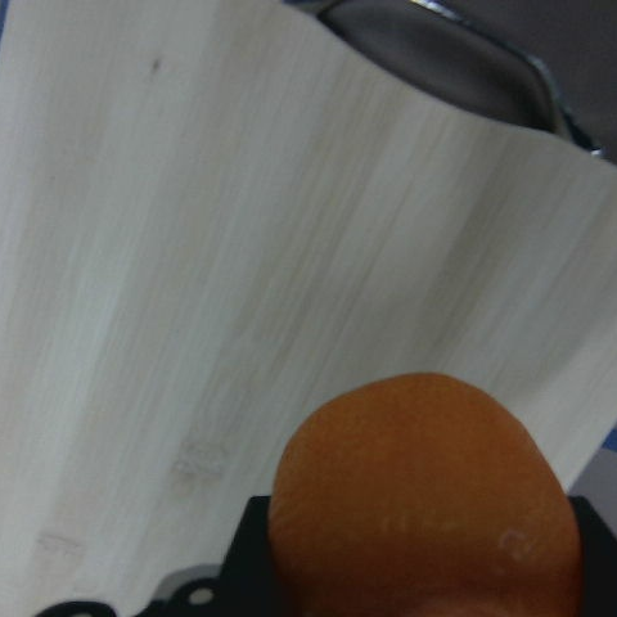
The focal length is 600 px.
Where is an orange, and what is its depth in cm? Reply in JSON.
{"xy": [420, 495], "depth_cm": 11.8}
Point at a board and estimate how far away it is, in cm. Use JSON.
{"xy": [210, 257], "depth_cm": 19.8}
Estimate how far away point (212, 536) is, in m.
0.24
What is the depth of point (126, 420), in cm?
21.8
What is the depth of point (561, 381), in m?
0.22
